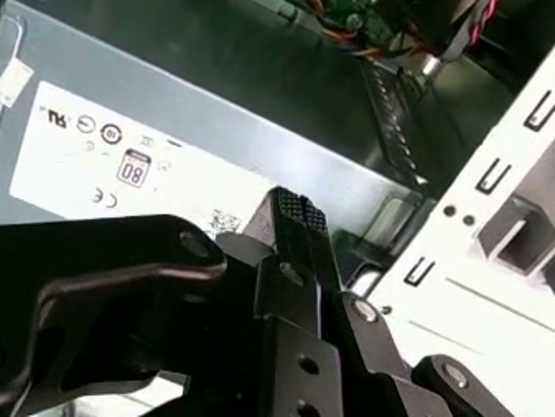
the spot at pixel (63, 393) range from camera (centimetres) = 9
real distance the spot at pixel (391, 7) to the spot at pixel (30, 84) (centimetres) = 12
far object the spot at pixel (37, 98) vs the spot at pixel (391, 7) = spot at pixel (391, 7)
